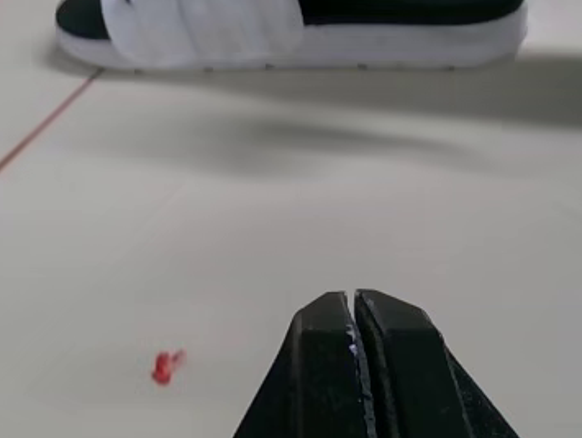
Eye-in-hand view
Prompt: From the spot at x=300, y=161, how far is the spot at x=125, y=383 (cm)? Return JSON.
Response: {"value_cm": 11.5}

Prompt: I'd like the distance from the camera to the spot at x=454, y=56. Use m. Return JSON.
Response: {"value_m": 0.302}

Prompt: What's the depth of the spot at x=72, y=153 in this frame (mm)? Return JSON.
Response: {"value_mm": 284}

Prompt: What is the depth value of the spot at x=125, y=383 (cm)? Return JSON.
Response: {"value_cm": 18.8}

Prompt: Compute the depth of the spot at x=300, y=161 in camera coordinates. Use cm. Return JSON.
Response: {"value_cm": 26.2}

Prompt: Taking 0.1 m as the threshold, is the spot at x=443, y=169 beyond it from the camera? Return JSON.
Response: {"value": true}

